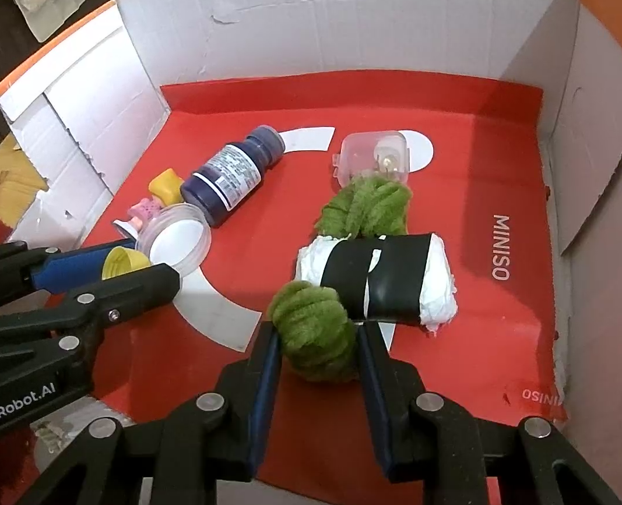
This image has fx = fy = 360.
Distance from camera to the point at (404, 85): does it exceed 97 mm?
Yes
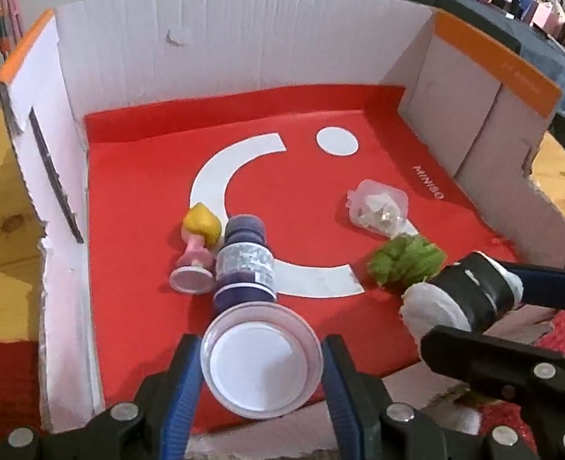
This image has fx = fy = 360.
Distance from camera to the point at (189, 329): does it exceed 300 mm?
No
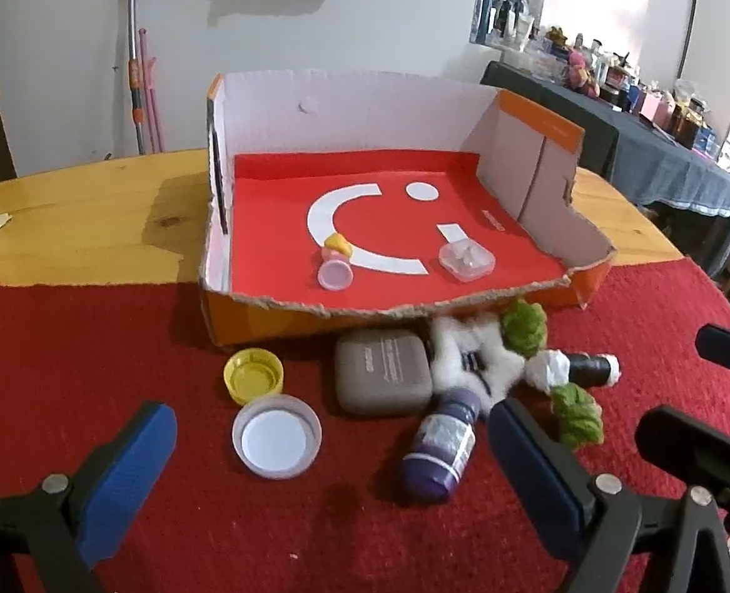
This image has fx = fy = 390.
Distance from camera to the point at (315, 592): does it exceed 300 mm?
No
